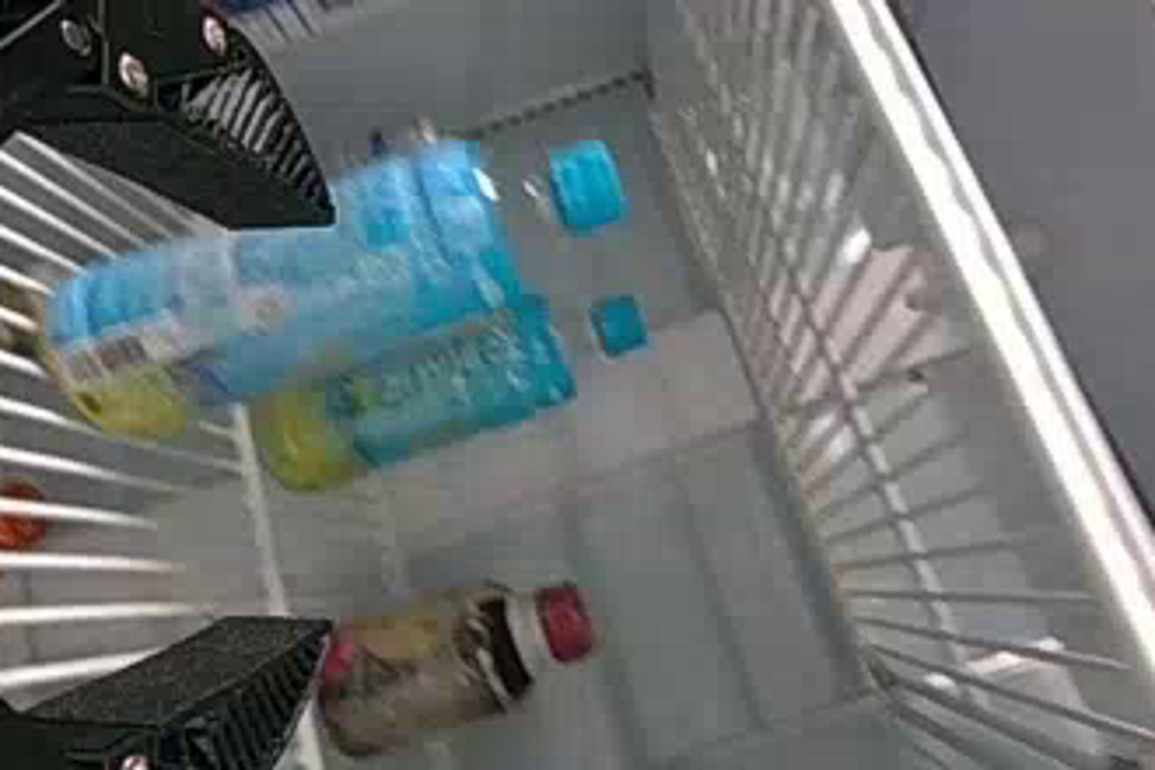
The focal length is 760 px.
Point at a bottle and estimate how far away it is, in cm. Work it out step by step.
Location: (435, 670)
Edges: (321, 701), (587, 613)
Size in pixels = √((587 - 321)² + (701 - 613)²) = 280 px
Actual size ≈ 12.6 cm
Distance = focal length · actual size / size in pixels = 760 · 12.6 / 280 = 34.2 cm
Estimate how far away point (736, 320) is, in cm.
52.4
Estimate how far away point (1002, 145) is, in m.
0.491
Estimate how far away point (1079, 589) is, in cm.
19.3
